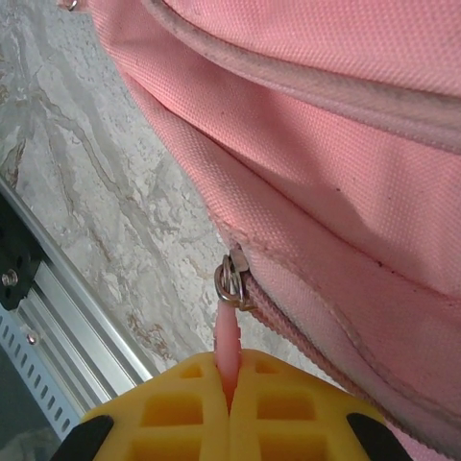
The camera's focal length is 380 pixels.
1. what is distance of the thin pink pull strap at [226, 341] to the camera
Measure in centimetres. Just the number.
8.2
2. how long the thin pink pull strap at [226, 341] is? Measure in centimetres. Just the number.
2.0
